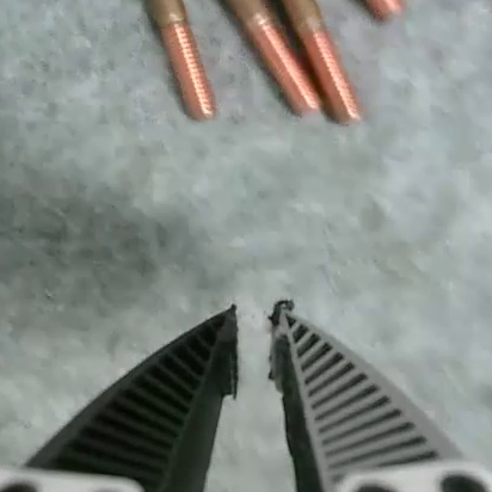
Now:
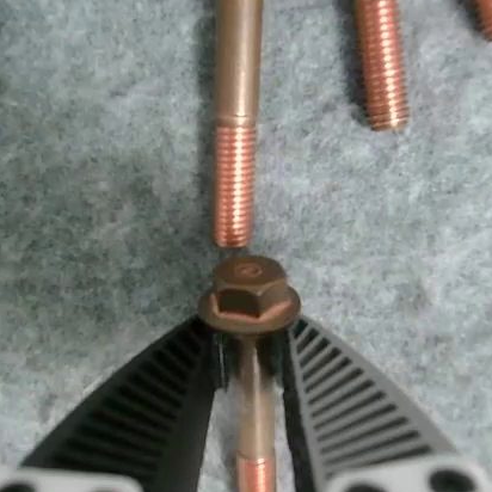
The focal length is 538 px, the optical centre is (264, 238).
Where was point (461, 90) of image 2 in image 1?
[377, 56]
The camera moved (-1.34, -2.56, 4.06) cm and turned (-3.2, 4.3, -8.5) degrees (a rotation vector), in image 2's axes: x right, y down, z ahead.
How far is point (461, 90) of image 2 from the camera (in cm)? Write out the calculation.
Same point in image 1: (377, 56)
Lens distortion: small
Without the rotation = (377, 56) rotated by (3.2, -4.3, 8.5) degrees = (365, 41)
Parallax in x = 365 - 461 = -96 px
Pixels from centre = 365 - 264 = 101 px
Depth = (focal length * move right - pixels from centre * move ahead) / parallax = (538 * (-1.34) - 101 * 4.06) / (-96) = (-720.92 - 410.06) / (-96) = -1130.98 / (-96) = 11.8 cm
